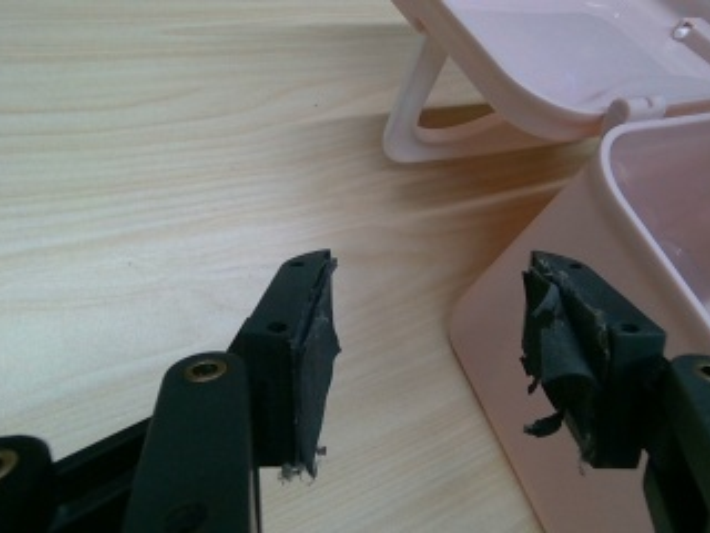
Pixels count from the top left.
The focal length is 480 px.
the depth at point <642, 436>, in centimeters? ~7.2cm
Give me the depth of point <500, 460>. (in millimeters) ~215mm
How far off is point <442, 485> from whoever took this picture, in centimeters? ~20.5cm
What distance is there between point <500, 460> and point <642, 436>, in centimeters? ~15.8cm
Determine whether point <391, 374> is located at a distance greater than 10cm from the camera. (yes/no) yes
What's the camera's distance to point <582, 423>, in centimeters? ~7.7cm
